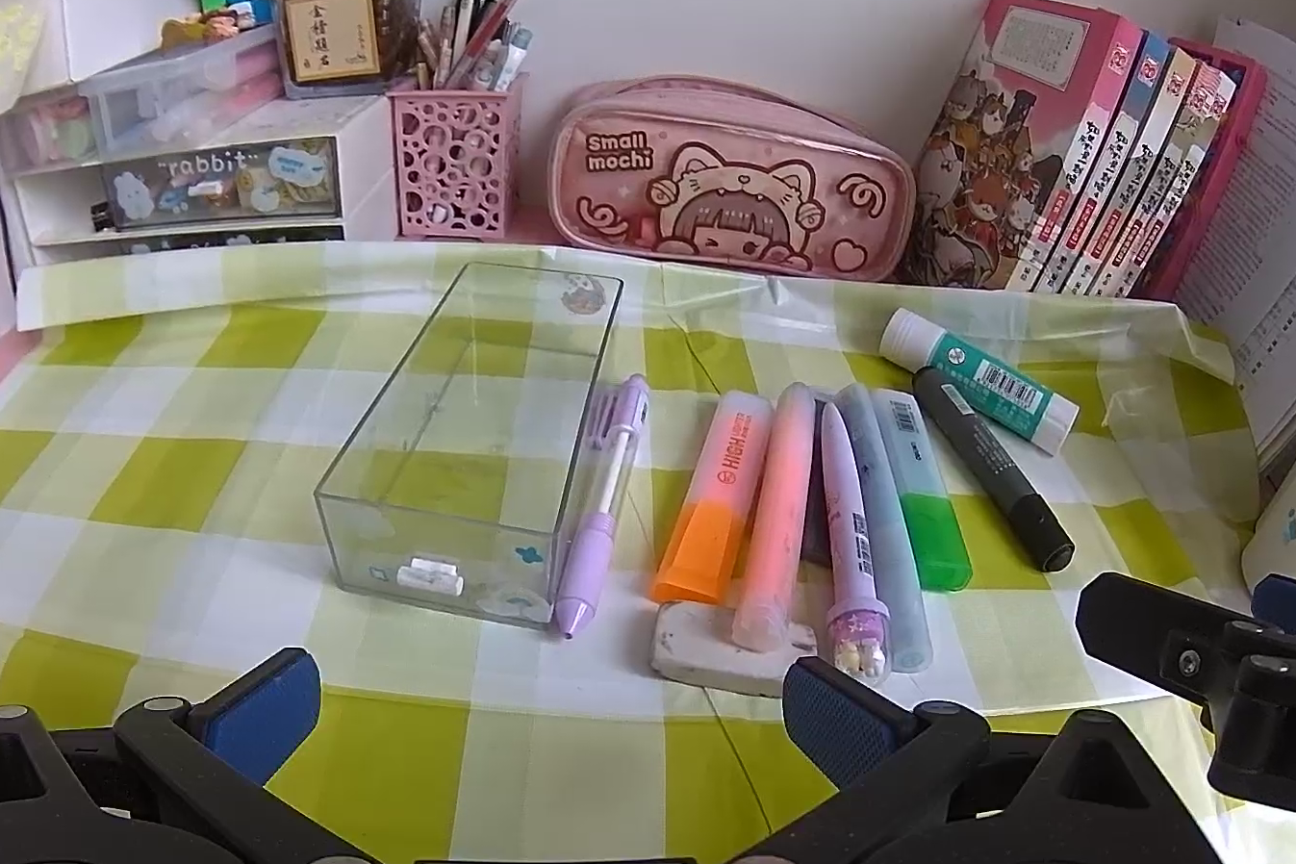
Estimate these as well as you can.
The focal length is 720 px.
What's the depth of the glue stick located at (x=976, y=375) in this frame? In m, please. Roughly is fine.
It's roughly 0.32 metres from the lens.

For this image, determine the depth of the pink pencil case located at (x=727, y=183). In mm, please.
Looks like 382 millimetres.

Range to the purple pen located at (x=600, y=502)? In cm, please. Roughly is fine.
Its depth is about 26 centimetres.

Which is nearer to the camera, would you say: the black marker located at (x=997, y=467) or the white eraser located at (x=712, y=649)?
Should be the white eraser.

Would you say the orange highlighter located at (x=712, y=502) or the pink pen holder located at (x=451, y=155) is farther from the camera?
The pink pen holder.

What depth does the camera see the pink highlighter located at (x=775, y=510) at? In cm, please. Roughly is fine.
Looks like 25 centimetres.

